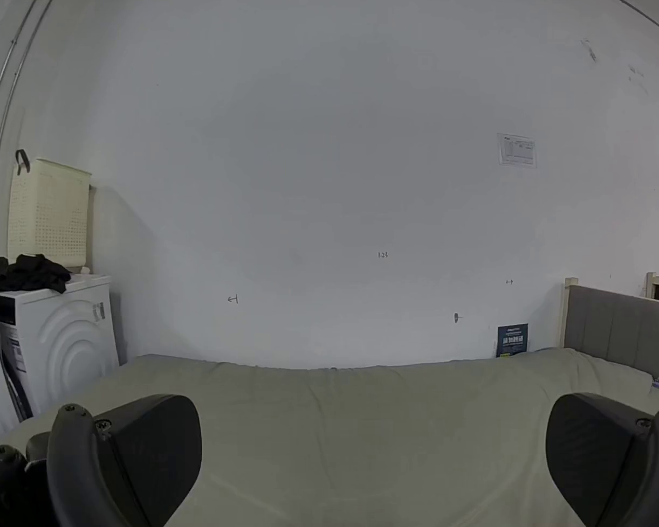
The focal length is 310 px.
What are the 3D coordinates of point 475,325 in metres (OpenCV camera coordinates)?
(0.665, 0.293, 1.284)

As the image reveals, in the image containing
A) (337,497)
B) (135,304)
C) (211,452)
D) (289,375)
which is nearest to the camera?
(337,497)

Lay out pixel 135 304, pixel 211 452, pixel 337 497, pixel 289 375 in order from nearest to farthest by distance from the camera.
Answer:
pixel 337 497
pixel 211 452
pixel 289 375
pixel 135 304

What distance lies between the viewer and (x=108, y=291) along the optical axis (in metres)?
1.194

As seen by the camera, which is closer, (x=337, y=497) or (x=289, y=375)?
(x=337, y=497)

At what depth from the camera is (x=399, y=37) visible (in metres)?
1.206

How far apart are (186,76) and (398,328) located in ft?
5.180

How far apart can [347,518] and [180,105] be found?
64.77 inches

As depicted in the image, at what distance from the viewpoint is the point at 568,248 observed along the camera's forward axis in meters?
1.243

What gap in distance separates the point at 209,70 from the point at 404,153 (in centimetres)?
103.7

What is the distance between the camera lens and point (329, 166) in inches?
49.60

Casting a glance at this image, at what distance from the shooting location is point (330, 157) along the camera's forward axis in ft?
4.123

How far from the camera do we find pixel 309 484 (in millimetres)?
551

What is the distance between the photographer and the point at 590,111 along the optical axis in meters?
1.174

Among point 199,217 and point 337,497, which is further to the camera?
point 199,217

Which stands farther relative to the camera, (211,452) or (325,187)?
(325,187)

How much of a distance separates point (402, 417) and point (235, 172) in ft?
3.747

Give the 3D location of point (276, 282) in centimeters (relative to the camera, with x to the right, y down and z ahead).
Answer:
(-22.3, 8.1, 129.3)

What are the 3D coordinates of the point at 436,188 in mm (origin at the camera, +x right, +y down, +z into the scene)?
(461, -327, 1254)

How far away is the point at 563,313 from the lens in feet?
3.971

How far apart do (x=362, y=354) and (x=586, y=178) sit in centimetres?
150.7

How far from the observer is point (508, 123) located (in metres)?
1.219

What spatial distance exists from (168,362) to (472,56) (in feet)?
6.650
